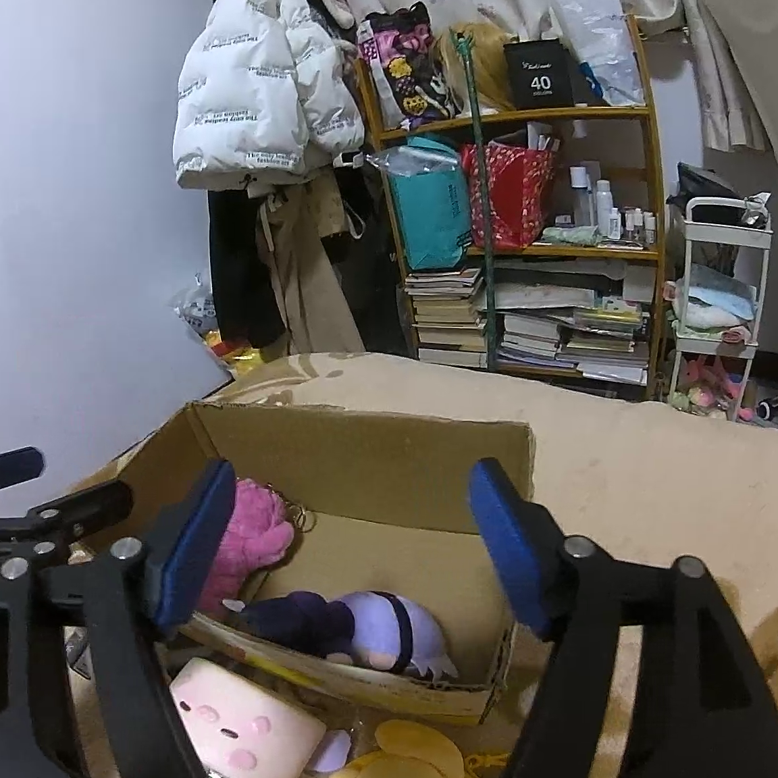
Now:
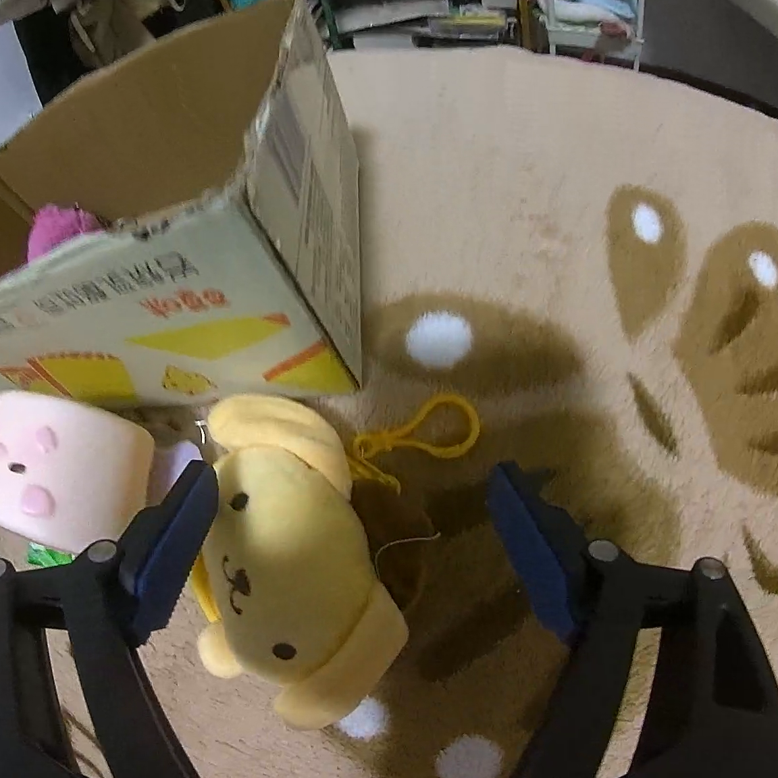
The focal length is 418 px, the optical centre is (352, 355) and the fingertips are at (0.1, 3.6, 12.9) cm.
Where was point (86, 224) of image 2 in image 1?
[279, 511]
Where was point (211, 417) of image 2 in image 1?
[379, 730]
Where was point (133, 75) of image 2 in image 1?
[366, 429]
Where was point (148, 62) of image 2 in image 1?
[384, 426]
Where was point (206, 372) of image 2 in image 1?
[383, 704]
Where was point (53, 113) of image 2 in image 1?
[278, 415]
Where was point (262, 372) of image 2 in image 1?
[423, 713]
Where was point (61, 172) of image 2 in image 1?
[265, 454]
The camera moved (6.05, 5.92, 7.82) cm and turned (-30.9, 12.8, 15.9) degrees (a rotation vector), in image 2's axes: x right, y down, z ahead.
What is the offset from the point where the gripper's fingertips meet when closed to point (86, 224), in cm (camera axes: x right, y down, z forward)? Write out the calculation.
In image 1: (279, 511)
Lens distortion: too large to triangulate
Estimated depth ≈ 21.8 cm
Right of the camera ≈ -17.0 cm
Down from the camera ≈ -8.4 cm
From the fingertips = (right, down, depth) − fingertips = (-17.0, -8.4, 21.8) − (0.1, 3.6, 12.9) = (-17.1, -12.0, 8.9) cm
Between the fingers? no
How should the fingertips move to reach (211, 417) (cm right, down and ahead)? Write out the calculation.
In image 1: (379, 730)
Lens distortion: too large to triangulate
Estimated depth ≈ 13.8 cm
Right of the camera ≈ -4.9 cm
Down from the camera ≈ 2.1 cm
From the fingertips = (right, down, depth) − fingertips = (-4.9, 2.1, 13.8) − (0.1, 3.6, 12.9) = (-5.0, -1.5, 0.9) cm
Between the fingers? no
